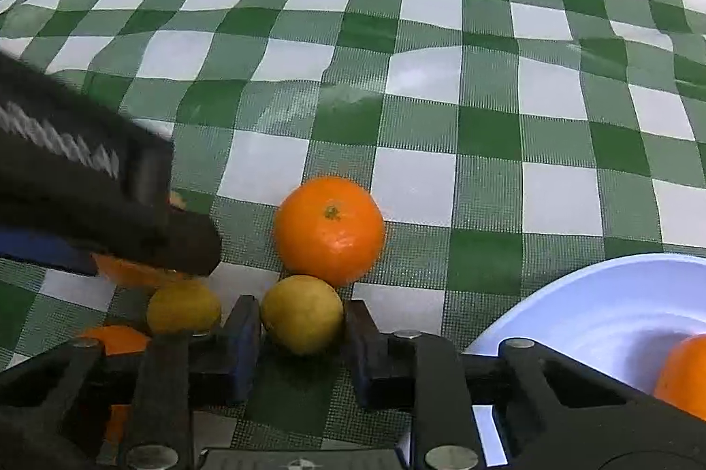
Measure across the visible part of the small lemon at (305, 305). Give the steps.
True span ≈ 2.2 cm
Edges: (281, 346), (322, 280)
Span in pixels = √((322 − 281)² + (346 − 280)²) = 78 px
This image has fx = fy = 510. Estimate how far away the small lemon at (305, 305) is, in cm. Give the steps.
Distance = focal length × true span / span in pixels = 510 × 2.2 / 78 = 14.4 cm
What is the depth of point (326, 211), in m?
0.165
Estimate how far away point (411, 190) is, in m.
0.194
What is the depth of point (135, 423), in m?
0.064
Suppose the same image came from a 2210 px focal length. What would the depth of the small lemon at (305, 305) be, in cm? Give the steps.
Distance = focal length × true span / span in pixels = 2210 × 2.2 / 78 = 62.3 cm
